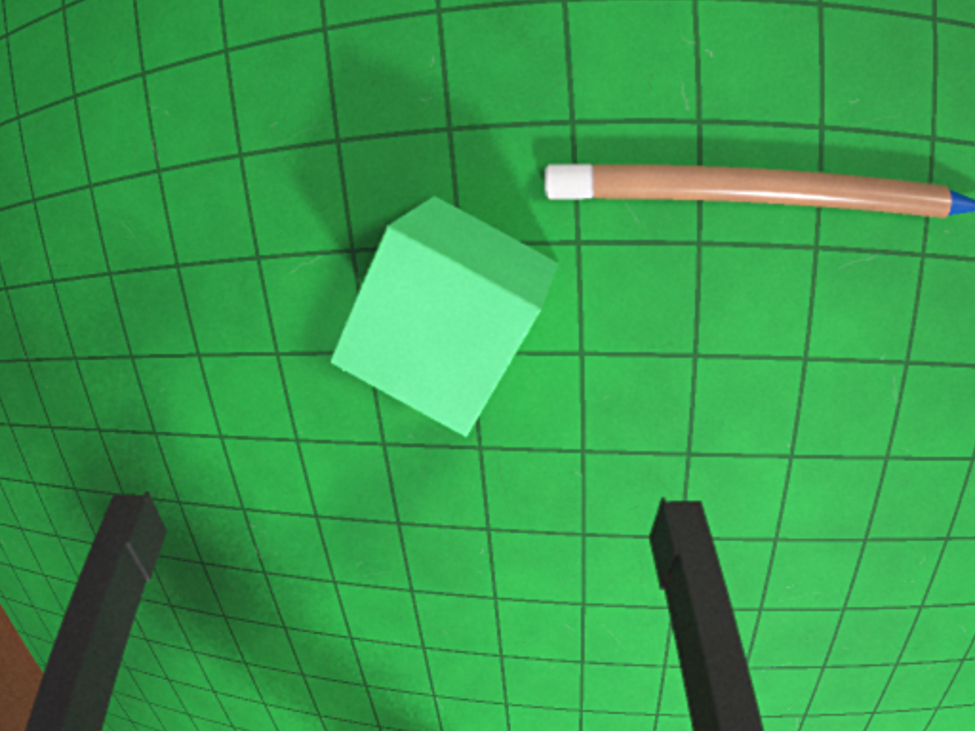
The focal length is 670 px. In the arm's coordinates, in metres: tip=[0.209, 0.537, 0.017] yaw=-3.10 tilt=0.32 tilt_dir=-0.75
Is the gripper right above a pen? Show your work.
Pen: pixel (755, 187)
Spot straight below the gripper: (466, 387)
Error right in the image ≈ 0.079 m
Error up in the image ≈ 0.059 m
Image right, in the arm's axes = (cos(yaw), sin(yaw)) = (cos(-3.10), sin(-3.10)) = (-0.999, -0.042)
Image up, in the arm's axes = (-sin(yaw), cos(yaw)) = (0.042, -0.999)
Move = error right × image right + error up × image up = 0.079 × (-0.999, -0.042) + 0.059 × (0.042, -0.999) = (-0.076, -0.062) m
New position = tip + move = (0.209, 0.537) + (-0.076, -0.062) = (0.133, 0.475) m
Length of the move = √((-0.076)² + (-0.062)²) = 0.098 m
Lined up (within 0.02 m)? 0.098 ≥ 0.02, so no
